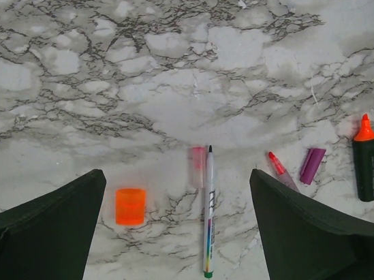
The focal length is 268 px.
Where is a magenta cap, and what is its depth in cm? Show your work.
Pixel: (312, 165)
Opposite edges: (302, 182), (318, 147)
Size in pixels = √((318 − 302)² + (182 − 147)²) = 38 px
Physical size ≈ 4.1 cm
Depth = focal length × physical size ÷ size in pixels = 268 × 4.1 ÷ 38 = 28.9 cm
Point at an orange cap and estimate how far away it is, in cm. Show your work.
Pixel: (130, 206)
Opposite edges: (130, 188), (130, 226)
Size in pixels = 226 − 188 = 38 px
Physical size ≈ 3.5 cm
Depth = focal length × physical size ÷ size in pixels = 268 × 3.5 ÷ 38 = 24.7 cm
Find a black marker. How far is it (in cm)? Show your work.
Pixel: (366, 165)
Opposite edges: (364, 114), (367, 201)
Size in pixels = √((367 − 364)² + (201 − 114)²) = 87 px
Physical size ≈ 10.0 cm
Depth = focal length × physical size ÷ size in pixels = 268 × 10.0 ÷ 87 = 30.8 cm
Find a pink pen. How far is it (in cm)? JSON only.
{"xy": [279, 166], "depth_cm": 27.7}
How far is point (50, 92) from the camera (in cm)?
23.0
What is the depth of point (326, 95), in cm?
28.7
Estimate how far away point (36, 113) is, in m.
0.23
